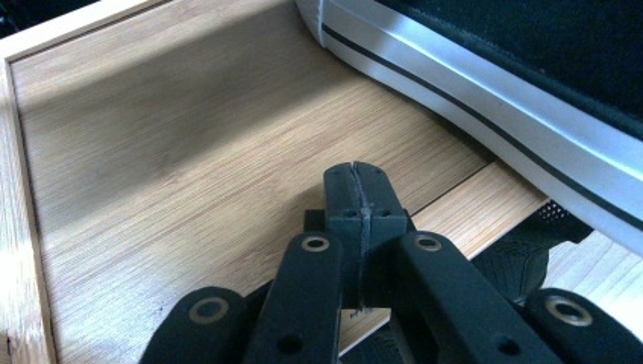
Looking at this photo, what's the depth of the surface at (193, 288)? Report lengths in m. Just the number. 0.103
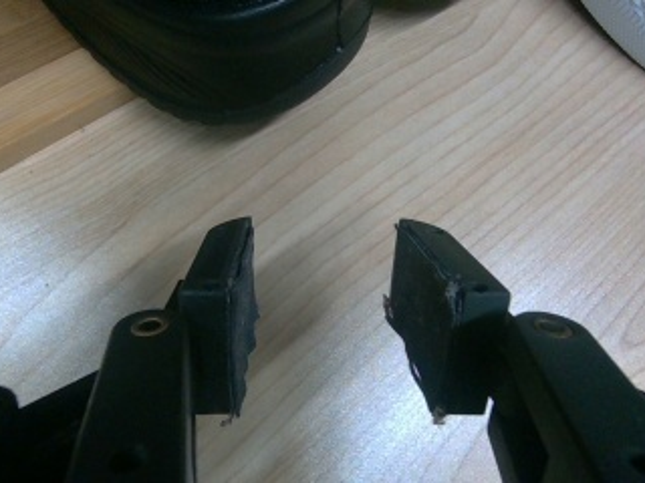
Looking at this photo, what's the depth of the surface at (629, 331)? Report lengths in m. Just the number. 0.162
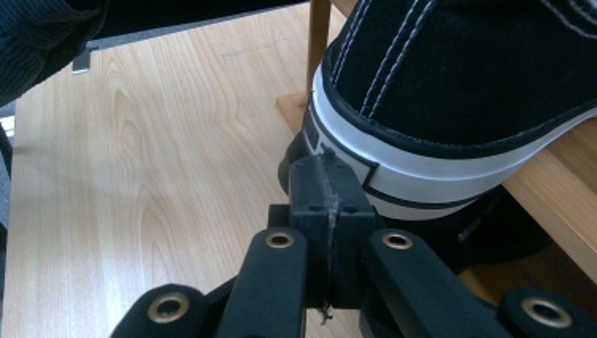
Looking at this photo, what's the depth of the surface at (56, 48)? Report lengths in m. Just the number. 0.218
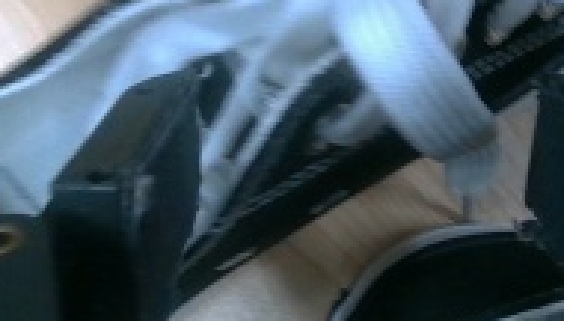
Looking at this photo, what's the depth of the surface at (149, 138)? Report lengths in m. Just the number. 0.078
